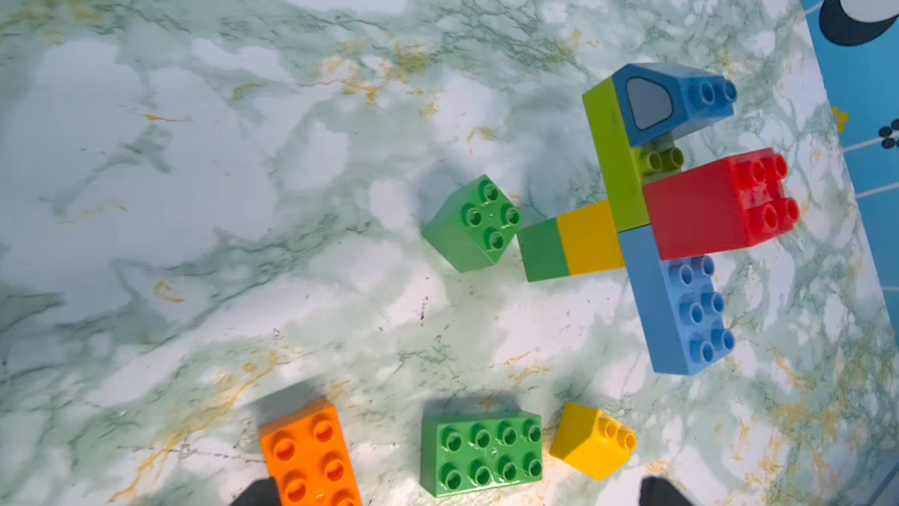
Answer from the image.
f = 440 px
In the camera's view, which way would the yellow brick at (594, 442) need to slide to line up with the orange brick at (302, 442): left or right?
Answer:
Left.
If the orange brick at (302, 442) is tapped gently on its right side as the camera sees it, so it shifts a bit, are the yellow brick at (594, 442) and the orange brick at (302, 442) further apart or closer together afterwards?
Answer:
Further apart.
